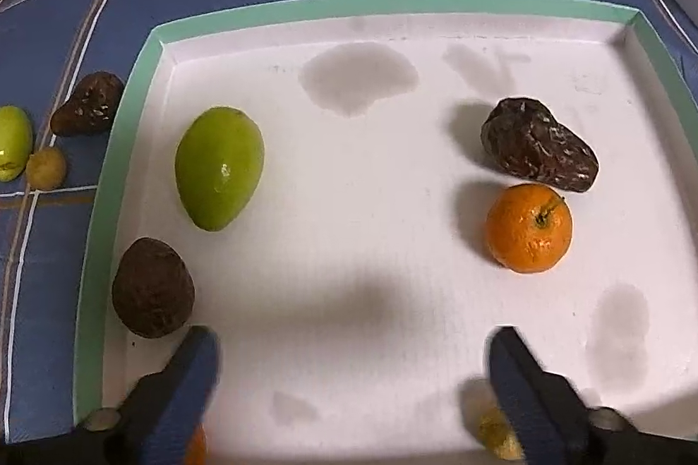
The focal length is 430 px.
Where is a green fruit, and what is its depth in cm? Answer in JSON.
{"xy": [219, 156], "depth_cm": 16.4}
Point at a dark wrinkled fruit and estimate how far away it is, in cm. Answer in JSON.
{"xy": [526, 140], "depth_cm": 16.0}
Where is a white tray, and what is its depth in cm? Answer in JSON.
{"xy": [353, 296], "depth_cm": 17.1}
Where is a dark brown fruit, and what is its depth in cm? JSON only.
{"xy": [90, 108], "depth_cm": 19.9}
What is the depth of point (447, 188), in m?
0.187
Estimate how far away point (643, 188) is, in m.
0.180
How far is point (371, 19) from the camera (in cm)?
21.6
